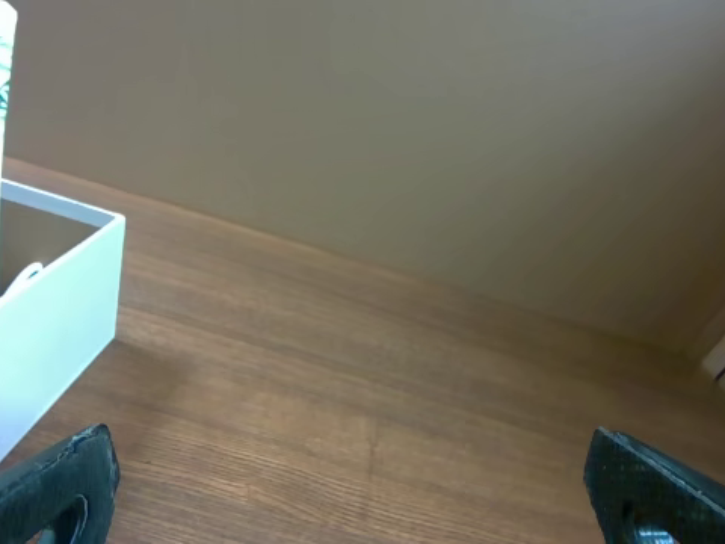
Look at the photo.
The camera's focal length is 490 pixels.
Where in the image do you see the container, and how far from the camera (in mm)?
x=37, y=327, 252 mm
